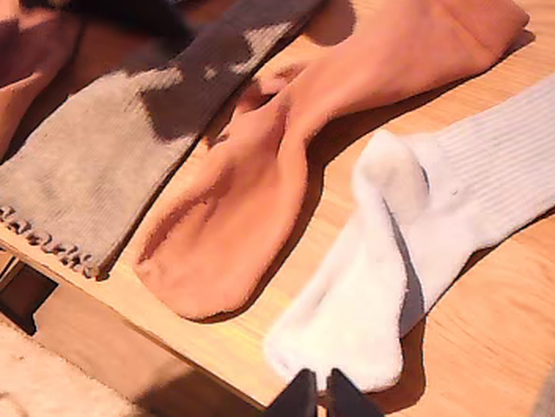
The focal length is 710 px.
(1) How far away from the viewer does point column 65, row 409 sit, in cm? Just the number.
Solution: 110
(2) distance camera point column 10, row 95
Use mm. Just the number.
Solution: 389
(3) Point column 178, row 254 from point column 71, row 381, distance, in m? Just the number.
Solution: 0.87
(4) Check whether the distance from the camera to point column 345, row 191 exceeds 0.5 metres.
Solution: no
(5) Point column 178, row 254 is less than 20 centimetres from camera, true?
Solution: no
